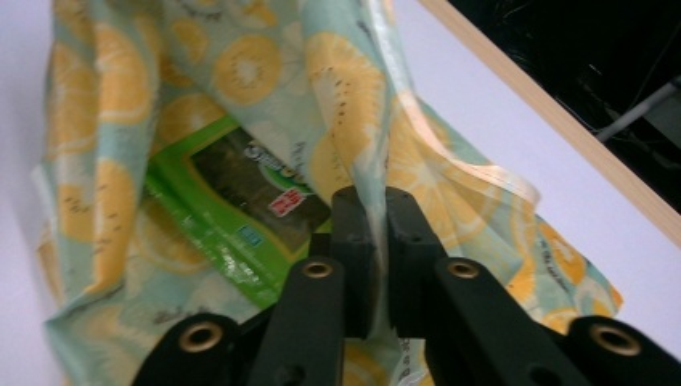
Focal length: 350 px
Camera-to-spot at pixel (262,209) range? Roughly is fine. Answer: around 8 in
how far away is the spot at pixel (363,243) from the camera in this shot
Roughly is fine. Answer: around 3 in
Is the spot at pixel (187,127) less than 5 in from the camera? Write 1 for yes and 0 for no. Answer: 0
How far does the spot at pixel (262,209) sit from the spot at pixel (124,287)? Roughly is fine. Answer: around 3 in
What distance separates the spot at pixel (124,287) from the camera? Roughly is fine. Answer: around 6 in
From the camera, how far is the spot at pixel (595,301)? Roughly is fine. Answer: around 9 in
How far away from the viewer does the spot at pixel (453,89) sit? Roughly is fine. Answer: around 13 in
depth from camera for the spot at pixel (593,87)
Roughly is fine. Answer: around 67 in
